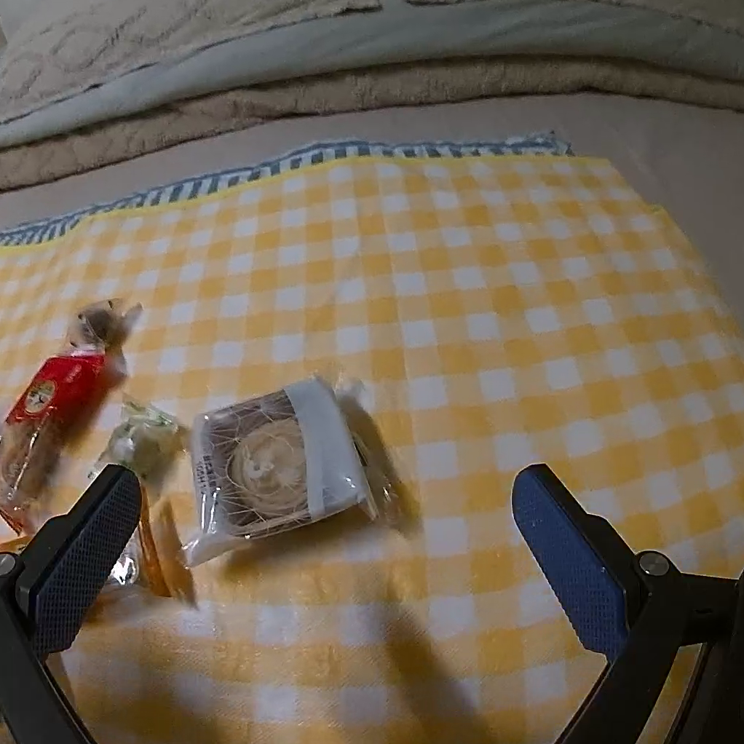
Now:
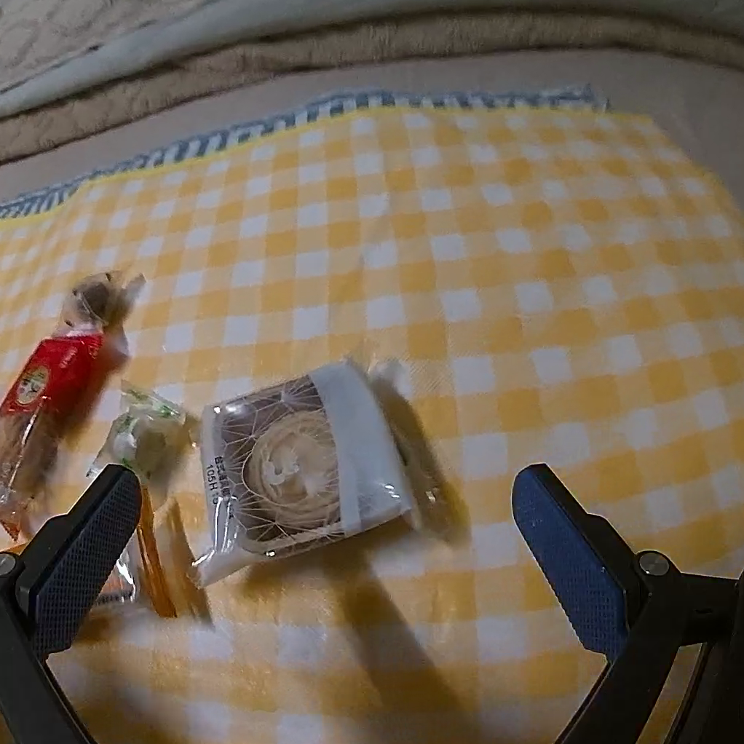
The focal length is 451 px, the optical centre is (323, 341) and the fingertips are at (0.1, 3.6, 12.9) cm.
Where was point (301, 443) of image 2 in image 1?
[276, 445]
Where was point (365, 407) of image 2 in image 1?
[330, 417]
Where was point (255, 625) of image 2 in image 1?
[234, 605]
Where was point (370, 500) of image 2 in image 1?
[332, 491]
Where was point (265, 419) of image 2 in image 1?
[246, 425]
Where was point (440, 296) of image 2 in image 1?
[401, 326]
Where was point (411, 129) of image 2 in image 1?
[383, 178]
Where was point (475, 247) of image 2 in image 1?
[434, 283]
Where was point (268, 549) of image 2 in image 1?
[246, 532]
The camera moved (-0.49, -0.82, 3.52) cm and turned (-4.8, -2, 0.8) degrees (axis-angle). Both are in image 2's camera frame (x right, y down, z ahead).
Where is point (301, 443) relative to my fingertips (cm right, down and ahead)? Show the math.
Same point in image 1: (276, 445)
Lens distortion: small
Corrected for the turn = (276, 445) rotated by (4.8, 2, -0.8) degrees = (294, 406)
Parallax in y = 406 - 443 = -37 px
Pixels from centre = 406 - 341 = 65 px
Depth = (focal length * move down - pixels from centre * move ahead) / parallax = (451 * (-0.82) - 65 * 3.52) / (-37) = (-369.82 - 228.8) / (-37) = -598.62 / (-37) = 16.2 cm
Right of the camera = (x - centre x) * depth / focal length = (301 - 323) * 16.2 / 451 = -0.8 cm
Down from the camera = (y - centre y) * depth / focal length = (443 - 341) * 16.2 / 451 = 3.7 cm
From the fingertips = (right, down, depth) - fingertips = (-0.8, 3.7, 16.2) - (0.1, 3.6, 12.9) = (-0.9, 0.1, 3.3) cm
If I closed now, would that point be between the fingertips? no
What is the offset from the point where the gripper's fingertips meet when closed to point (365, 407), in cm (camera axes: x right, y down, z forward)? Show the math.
Same point in image 1: (330, 417)
Lens distortion: small
Corrected for the turn = (330, 417) rotated by (4.8, 2, -0.8) degrees = (346, 378)
Parallax in y = 378 - 407 = -29 px
Pixels from centre = 378 - 341 = 37 px
Depth = (focal length * move down - pixels from centre * move ahead) / parallax = (451 * (-0.82) - 37 * 3.52) / (-29) = (-369.82 - 130.24) / (-29) = -500.06 / (-29) = 17.2 cm
Right of the camera = (x - centre x) * depth / focal length = (365 - 323) * 17.2 / 451 = 1.6 cm
Down from the camera = (y - centre y) * depth / focal length = (407 - 341) * 17.2 / 451 = 2.5 cm
From the fingertips = (right, down, depth) - fingertips = (1.6, 2.5, 17.2) - (0.1, 3.6, 12.9) = (1.5, -1.1, 4.3) cm
If I closed now, would that point be between the fingertips? no
